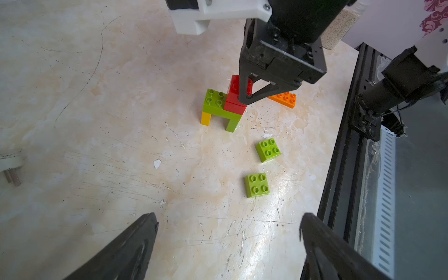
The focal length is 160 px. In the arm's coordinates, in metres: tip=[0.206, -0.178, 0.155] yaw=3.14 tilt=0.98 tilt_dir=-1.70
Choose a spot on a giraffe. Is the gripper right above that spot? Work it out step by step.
Giraffe: pixel (219, 109)
Going straight down, the gripper lands at: (206, 223)
Error right in the image ≈ 0.008 m
Error up in the image ≈ 0.147 m
Image right, in the arm's axes = (cos(yaw), sin(yaw)) = (cos(3.14), sin(3.14)) = (-1.000, 0.002)
Image up, in the arm's axes = (-sin(yaw), cos(yaw)) = (-0.002, -1.000)
Move = error right × image right + error up × image up = 0.008 × (-1.000, 0.002) + 0.147 × (-0.002, -1.000) = (-0.008, -0.147) m
New position = tip + move = (0.206, -0.178) + (-0.008, -0.147) = (0.198, -0.325) m
Distance to move = √((-0.008)² + (-0.147)²) = 0.147 m
Lined up (within 0.02 m)? 0.147 ≥ 0.02, so no
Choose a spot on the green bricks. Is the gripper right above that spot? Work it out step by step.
Green bricks: pixel (257, 184)
Going straight down, the gripper lands at: (206, 223)
Error right in the image ≈ 0.074 m
Error up in the image ≈ 0.049 m
Image right, in the arm's axes = (cos(yaw), sin(yaw)) = (cos(3.14), sin(3.14)) = (-1.000, 0.002)
Image up, in the arm's axes = (-sin(yaw), cos(yaw)) = (-0.002, -1.000)
Move = error right × image right + error up × image up = 0.074 × (-1.000, 0.002) + 0.049 × (-0.002, -1.000) = (-0.074, -0.049) m
New position = tip + move = (0.206, -0.178) + (-0.074, -0.049) = (0.132, -0.227) m
Distance to move = √((-0.074)² + (-0.049)²) = 0.089 m
Lined up (within 0.02 m)? 0.089 ≥ 0.02, so no
